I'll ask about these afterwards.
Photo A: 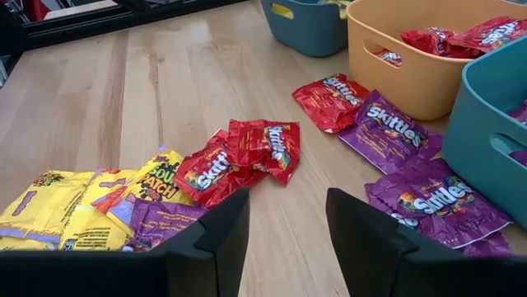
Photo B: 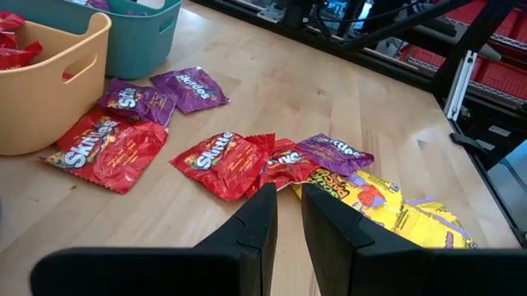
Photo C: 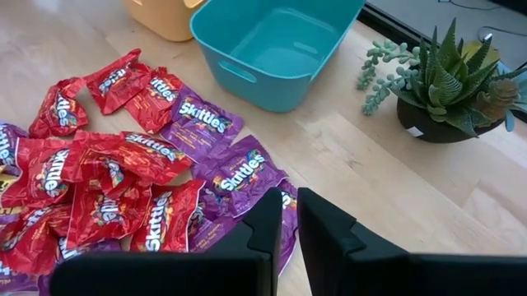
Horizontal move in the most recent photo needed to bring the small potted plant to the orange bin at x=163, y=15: left.
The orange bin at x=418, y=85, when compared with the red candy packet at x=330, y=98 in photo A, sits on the right.
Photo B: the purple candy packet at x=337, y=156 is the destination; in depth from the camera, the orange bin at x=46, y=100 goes farther
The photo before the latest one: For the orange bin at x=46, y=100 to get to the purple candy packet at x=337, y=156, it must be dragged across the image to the right.
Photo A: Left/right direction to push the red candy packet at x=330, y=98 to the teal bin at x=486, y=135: right.
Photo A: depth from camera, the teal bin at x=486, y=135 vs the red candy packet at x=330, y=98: closer
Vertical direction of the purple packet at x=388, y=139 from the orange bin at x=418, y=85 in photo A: down
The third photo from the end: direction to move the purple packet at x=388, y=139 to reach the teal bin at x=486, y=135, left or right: right
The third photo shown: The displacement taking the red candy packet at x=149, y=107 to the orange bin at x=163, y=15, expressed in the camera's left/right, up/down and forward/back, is 9 millimeters to the right, 120 millimeters up and 19 millimeters forward.
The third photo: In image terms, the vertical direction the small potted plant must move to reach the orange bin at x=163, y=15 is up.
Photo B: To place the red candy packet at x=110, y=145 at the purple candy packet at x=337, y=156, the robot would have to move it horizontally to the right in the image.
